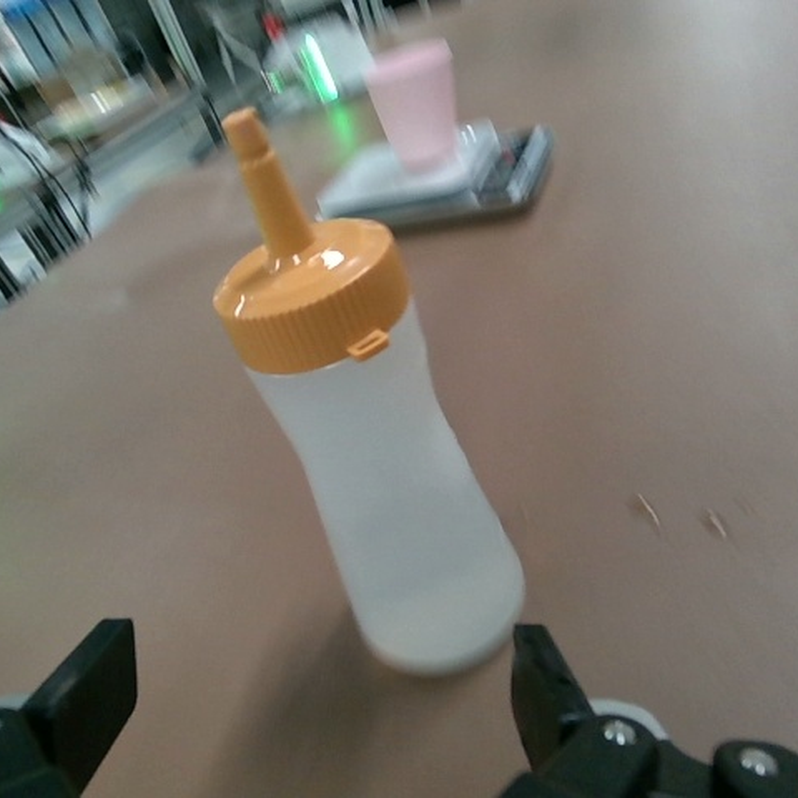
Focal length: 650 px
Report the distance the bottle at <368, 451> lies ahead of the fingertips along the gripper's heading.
Approx. 1.0 in.
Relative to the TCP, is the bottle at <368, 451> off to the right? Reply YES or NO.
YES.
